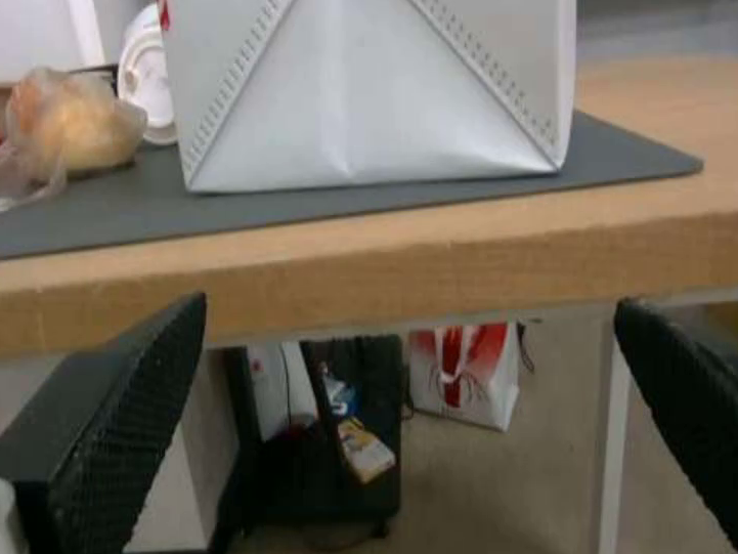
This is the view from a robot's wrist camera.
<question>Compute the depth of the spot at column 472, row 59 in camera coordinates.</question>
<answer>0.209 meters</answer>
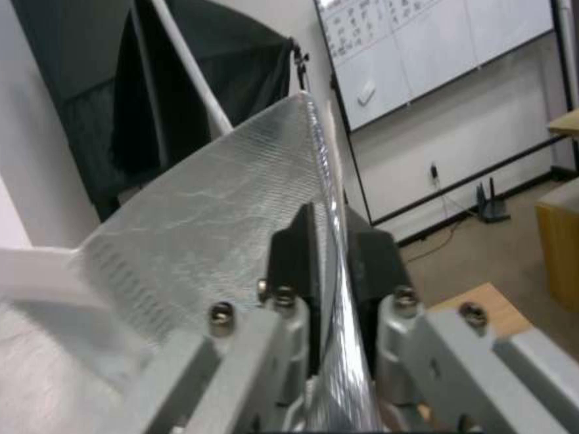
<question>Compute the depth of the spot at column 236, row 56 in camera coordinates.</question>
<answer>1.116 meters</answer>
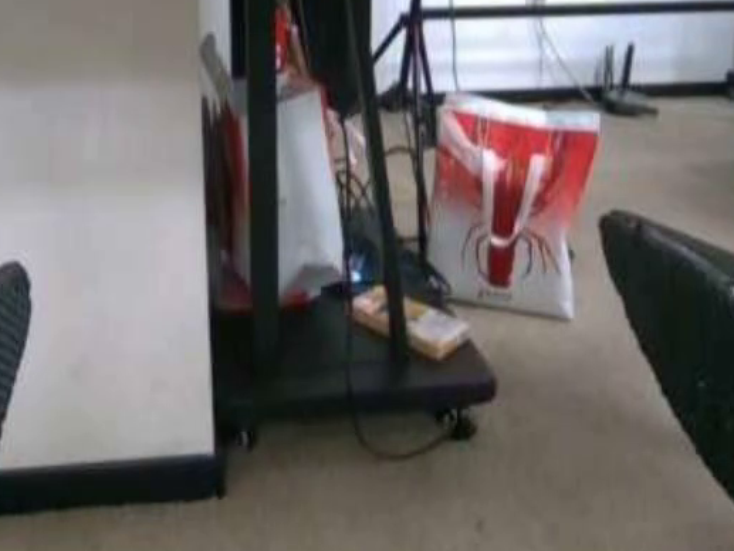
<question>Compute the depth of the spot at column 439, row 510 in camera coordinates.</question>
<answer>0.969 meters</answer>
